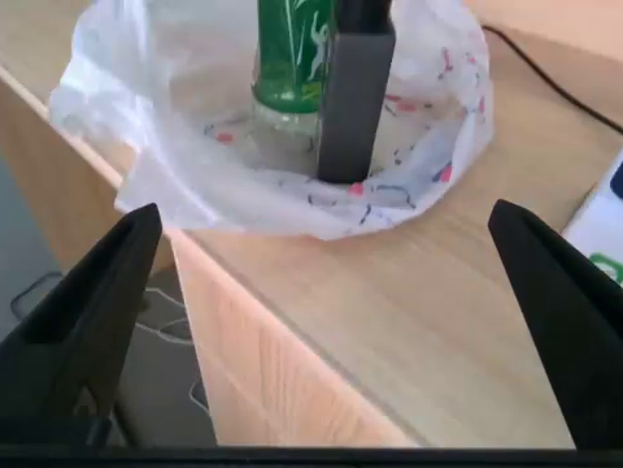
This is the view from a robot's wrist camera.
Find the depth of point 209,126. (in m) Looks like 0.265 m.
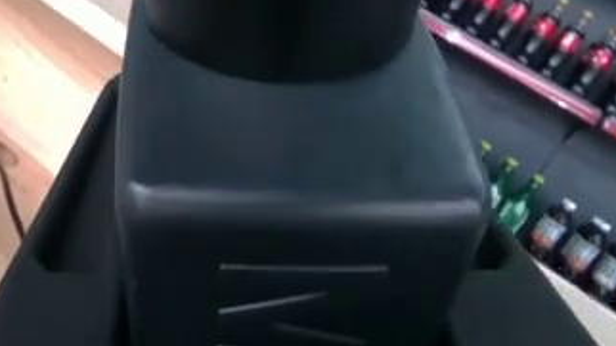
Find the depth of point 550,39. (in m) Looks like 1.781 m.
